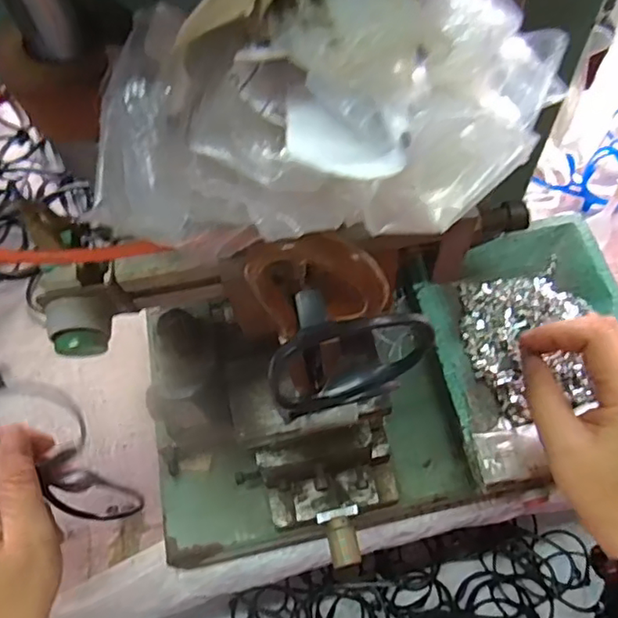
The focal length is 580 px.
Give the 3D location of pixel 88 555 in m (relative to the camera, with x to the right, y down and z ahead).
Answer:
(-0.161, 0.183, 0.440)

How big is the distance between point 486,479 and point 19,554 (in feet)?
0.89

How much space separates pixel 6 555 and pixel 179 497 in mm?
124

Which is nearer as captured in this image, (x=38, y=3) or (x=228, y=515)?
(x=38, y=3)

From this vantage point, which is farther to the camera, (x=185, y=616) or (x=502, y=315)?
(x=185, y=616)

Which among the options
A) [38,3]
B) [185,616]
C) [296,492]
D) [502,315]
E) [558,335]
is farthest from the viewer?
[185,616]

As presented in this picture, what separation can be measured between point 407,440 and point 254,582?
0.16 meters

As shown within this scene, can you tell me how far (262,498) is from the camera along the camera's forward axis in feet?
1.34

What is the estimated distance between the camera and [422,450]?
15.95 inches

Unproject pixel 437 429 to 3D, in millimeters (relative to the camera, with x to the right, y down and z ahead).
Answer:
(94, 87, 413)

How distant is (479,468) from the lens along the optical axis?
0.37m

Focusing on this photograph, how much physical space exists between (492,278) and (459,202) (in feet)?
1.19

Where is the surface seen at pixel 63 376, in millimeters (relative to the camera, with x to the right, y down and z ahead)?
(-202, 57, 500)

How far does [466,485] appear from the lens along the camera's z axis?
1.298ft

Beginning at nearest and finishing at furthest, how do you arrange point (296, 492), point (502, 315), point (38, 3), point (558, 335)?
1. point (38, 3)
2. point (558, 335)
3. point (296, 492)
4. point (502, 315)

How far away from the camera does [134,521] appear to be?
0.45m

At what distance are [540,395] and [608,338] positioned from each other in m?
0.05

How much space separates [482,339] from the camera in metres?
0.42

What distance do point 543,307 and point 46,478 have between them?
353 mm

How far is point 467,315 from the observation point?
1.414 feet

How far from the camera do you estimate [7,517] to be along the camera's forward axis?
31.5cm

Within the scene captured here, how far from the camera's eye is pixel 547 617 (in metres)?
0.52

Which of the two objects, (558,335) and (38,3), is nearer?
(38,3)
